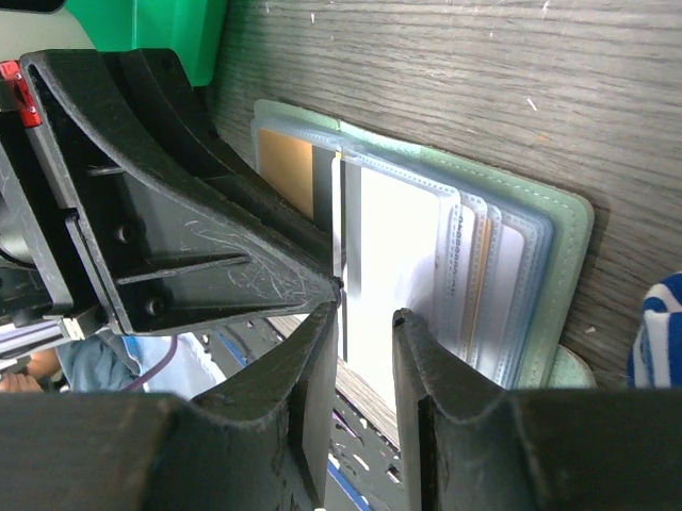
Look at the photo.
Checking: how far is the point at (207, 242) from my camera right now in cm?
16.2 cm from the camera.
In this picture, how far from the camera is the point at (533, 105) in cm?
Looks like 11.0 cm.
Estimate the distance between the camera and the point at (283, 195). [cm]
Roughly 21.0 cm from the viewpoint.
Work out how much farther the point at (320, 281) lies from the camera than the point at (320, 452) does. [cm]
About 5.6 cm further away.
How far is the point at (20, 102) from me, looking through this camera in cm?
That's 15.1 cm.
